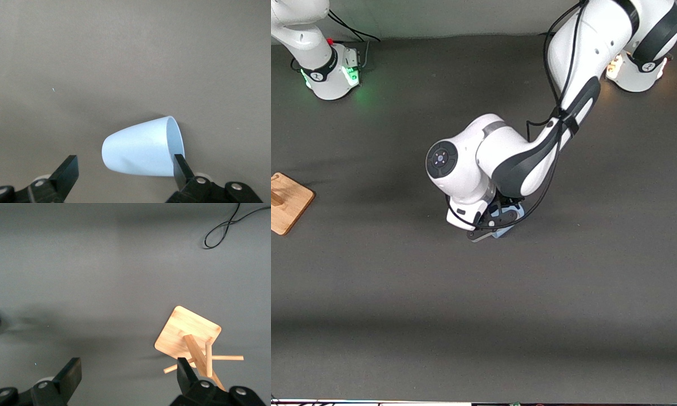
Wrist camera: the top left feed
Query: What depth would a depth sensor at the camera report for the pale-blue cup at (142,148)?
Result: Around 19.6 cm.
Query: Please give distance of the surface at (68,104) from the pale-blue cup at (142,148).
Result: It comes to 19.7 cm.
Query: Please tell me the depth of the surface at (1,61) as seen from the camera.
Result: The camera is 38.0 cm from the surface at (1,61).
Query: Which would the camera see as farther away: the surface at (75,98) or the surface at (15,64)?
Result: The surface at (15,64), it's more distant.
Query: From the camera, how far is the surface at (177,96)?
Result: The surface at (177,96) sits about 25.6 cm away.
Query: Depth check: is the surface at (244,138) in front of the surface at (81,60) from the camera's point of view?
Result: yes
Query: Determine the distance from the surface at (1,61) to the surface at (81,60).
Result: Looks like 22.4 cm.
